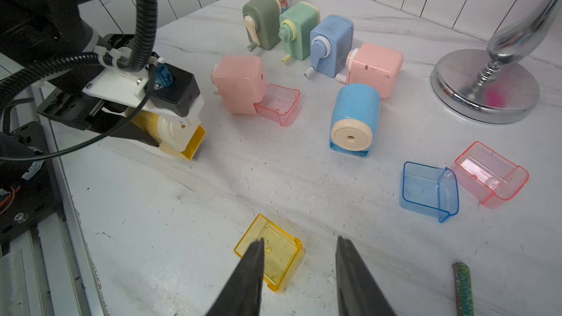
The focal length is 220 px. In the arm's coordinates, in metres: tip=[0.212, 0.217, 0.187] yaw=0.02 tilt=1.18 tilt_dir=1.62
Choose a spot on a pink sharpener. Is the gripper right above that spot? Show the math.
Pink sharpener: pixel (238, 84)
Going straight down, the gripper lands at: (310, 298)
Offset right in the picture ≈ -0.097 m
Offset up in the picture ≈ 0.226 m
Picture right, in the arm's axes = (cos(yaw), sin(yaw)) = (cos(0.02), sin(0.02)) = (1.000, 0.020)
Picture up, in the arm's axes = (-sin(yaw), cos(yaw)) = (-0.020, 1.000)
Move = offset right * picture right + offset up * picture up = -0.097 * (1.000, 0.020) + 0.226 * (-0.020, 1.000) = (-0.102, 0.224) m
New position = tip + move = (0.212, 0.217) + (-0.102, 0.224) = (0.110, 0.441) m
Length of the move = sqrt((-0.102)^2 + 0.224^2) = 0.246 m
Lined up (within 0.02 m)? 0.246 >= 0.02, so no
